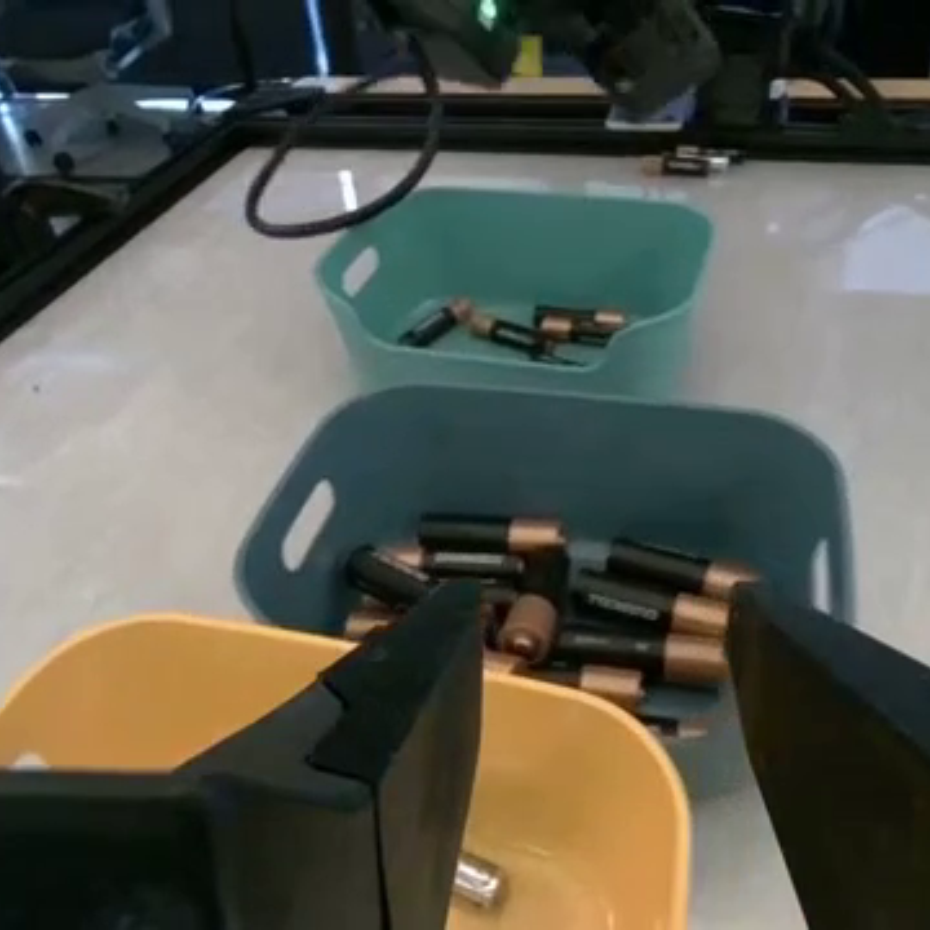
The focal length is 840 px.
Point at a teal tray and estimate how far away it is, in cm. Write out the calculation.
Location: (515, 249)
Edges: (318, 286), (695, 296)
Span in the image = sqrt((695 - 318)^2 + (296 - 286)^2) = 377 px
True span: about 16.7 cm
Depth = focal length * true span / span in the image = 840 * 16.7 / 377 = 37.2 cm
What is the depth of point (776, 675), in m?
0.087
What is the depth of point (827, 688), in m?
0.076
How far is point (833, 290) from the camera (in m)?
0.418
